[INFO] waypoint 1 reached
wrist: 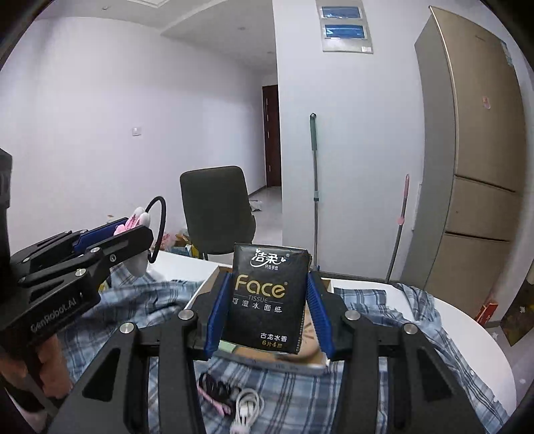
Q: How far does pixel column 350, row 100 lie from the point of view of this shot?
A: 1.01 m.
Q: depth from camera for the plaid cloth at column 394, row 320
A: 0.27 m.
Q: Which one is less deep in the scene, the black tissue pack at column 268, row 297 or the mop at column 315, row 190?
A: The black tissue pack.
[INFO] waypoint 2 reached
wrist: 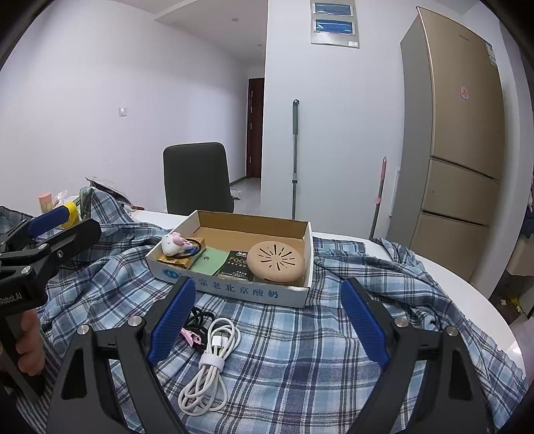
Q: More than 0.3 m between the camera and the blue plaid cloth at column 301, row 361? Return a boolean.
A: False
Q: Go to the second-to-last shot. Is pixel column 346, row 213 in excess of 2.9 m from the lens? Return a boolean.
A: False
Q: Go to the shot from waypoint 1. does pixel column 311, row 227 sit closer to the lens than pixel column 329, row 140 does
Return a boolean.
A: False
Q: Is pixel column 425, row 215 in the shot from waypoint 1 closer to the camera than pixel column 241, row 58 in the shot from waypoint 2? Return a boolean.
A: True
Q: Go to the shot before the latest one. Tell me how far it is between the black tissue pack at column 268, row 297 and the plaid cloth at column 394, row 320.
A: 0.29 m.
